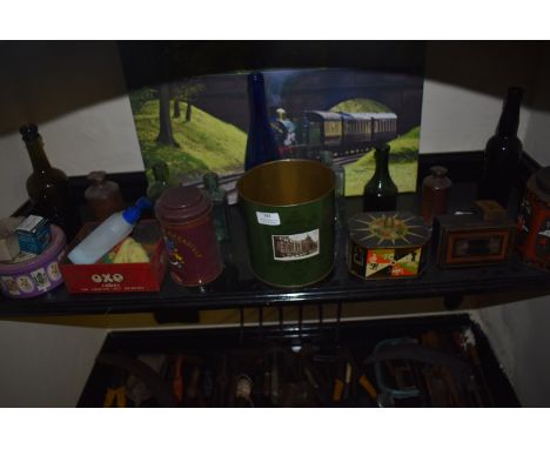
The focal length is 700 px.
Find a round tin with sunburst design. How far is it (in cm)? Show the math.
Position in the image: (387, 245)
Edge pixels: (348, 246), (427, 243)
Size in the image = sqrt((427 - 348)^2 + (246 - 243)^2) = 79 px
Actual size ≈ 16.6 cm
Depth = focal length * actual size / size in the image = 700 * 16.6 / 79 = 147.1 cm
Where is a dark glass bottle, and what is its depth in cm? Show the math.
Position in the image: (503, 153)
Edge pixels: (494, 199), (516, 87)
Size in the image = sqrt((516 - 494)^2 + (199 - 87)^2) = 114 px
Actual size ≈ 26.1 cm
Depth = focal length * actual size / size in the image = 700 * 26.1 / 114 = 160.3 cm
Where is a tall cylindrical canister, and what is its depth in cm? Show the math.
Position in the image: (289, 221)
Edge pixels: (284, 160), (294, 286)
Size in the image = sqrt((294 - 284)^2 + (286 - 160)^2) = 126 px
Actual size ≈ 26.1 cm
Depth = focal length * actual size / size in the image = 700 * 26.1 / 126 = 145.0 cm
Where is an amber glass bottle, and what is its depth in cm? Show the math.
Position in the image: (48, 185)
Edge pixels: (25, 125), (69, 236)
Size in the image = sqrt((69 - 25)^2 + (236 - 125)^2) = 119 px
Actual size ≈ 27.6 cm
Depth = focal length * actual size / size in the image = 700 * 27.6 / 119 = 162.4 cm
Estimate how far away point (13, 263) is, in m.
1.471
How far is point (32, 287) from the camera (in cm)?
150.0
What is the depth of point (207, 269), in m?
1.514
